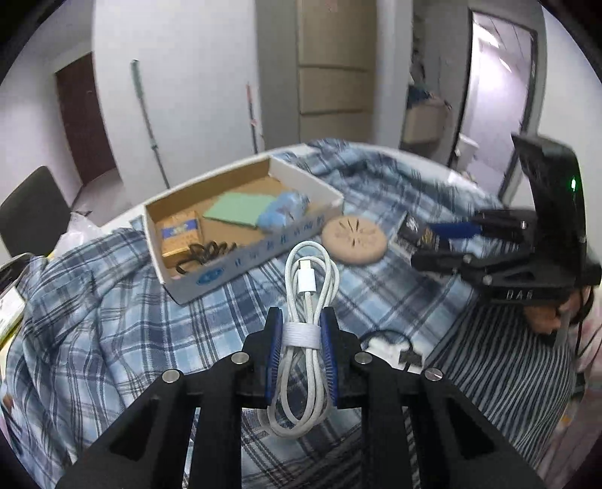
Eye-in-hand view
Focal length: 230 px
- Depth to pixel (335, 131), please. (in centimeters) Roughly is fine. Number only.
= 112
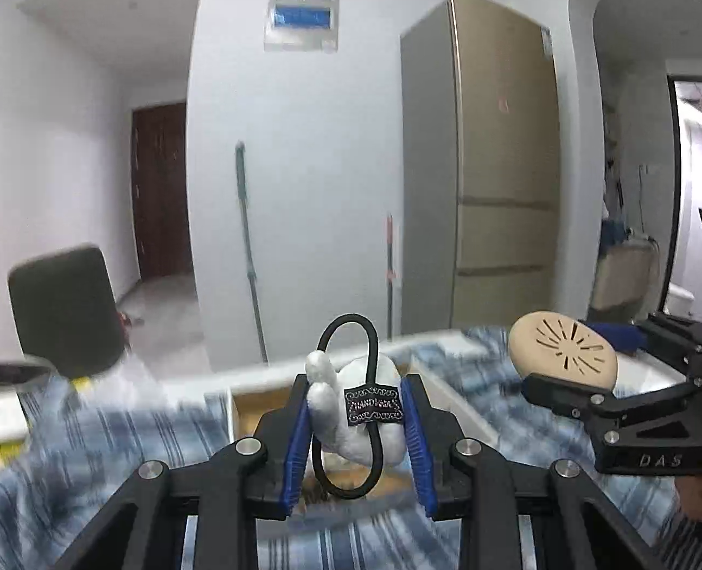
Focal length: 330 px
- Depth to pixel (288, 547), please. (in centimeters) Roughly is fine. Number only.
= 21
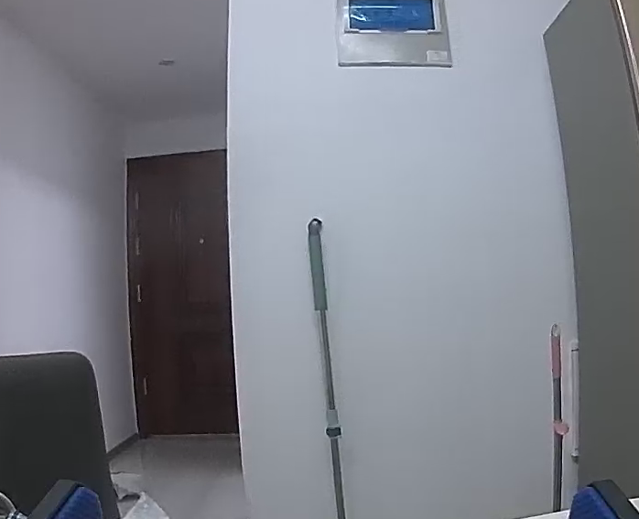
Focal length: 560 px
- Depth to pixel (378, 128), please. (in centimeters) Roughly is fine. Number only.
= 153
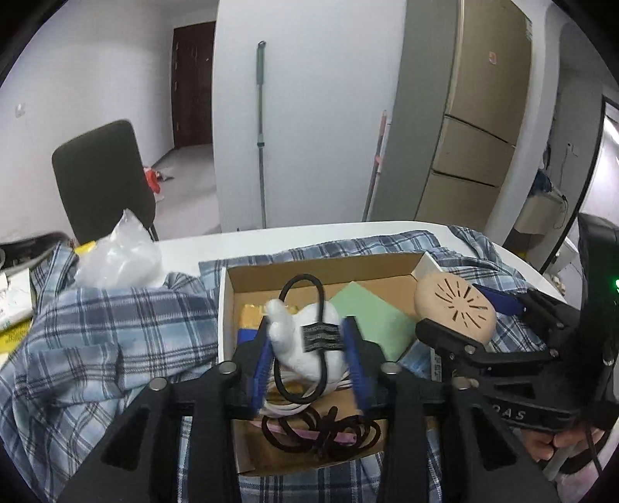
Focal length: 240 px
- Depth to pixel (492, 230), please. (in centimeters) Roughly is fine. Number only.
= 123
